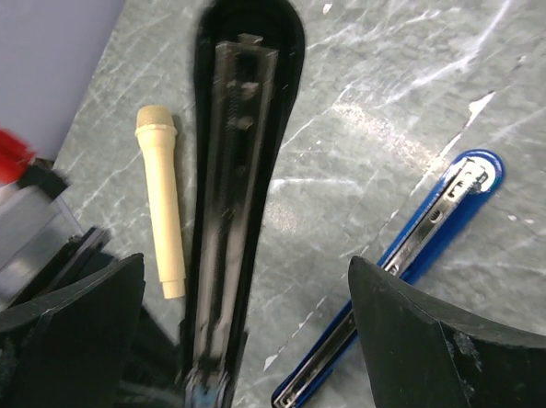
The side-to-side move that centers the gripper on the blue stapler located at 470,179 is 15.8 cm to the right.
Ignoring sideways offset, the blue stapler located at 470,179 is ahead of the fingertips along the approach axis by 10.7 cm.
